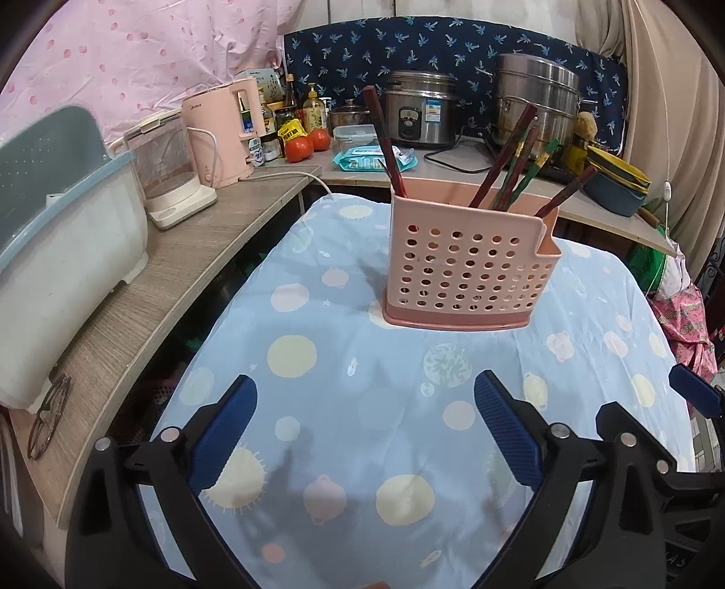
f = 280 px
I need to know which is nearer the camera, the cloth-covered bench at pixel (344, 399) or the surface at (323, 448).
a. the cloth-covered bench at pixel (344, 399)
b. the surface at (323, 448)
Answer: b.
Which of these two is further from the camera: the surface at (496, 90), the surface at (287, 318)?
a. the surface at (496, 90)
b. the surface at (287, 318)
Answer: a.
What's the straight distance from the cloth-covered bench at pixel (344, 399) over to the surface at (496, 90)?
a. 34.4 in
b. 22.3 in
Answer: a.
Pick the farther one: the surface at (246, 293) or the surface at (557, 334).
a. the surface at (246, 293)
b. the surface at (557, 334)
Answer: a.
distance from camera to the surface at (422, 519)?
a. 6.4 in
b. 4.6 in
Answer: a.
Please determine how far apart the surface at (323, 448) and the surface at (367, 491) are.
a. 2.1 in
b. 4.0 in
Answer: a.
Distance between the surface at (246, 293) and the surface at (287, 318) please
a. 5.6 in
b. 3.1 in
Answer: b.
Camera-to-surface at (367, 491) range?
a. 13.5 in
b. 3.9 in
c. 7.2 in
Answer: c.
